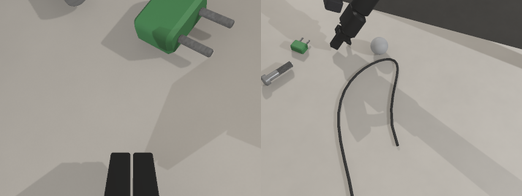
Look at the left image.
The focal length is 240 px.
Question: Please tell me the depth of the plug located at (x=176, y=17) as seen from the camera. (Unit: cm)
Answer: about 11.7 centimetres

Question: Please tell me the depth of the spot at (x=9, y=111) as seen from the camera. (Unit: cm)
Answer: about 14.1 centimetres

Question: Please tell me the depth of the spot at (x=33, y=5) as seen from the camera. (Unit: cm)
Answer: about 16.8 centimetres

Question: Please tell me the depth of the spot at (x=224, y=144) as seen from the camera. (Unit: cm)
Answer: about 10.9 centimetres

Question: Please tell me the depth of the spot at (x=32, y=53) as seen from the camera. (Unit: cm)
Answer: about 15.3 centimetres

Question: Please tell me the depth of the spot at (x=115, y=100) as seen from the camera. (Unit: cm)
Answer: about 12.9 centimetres

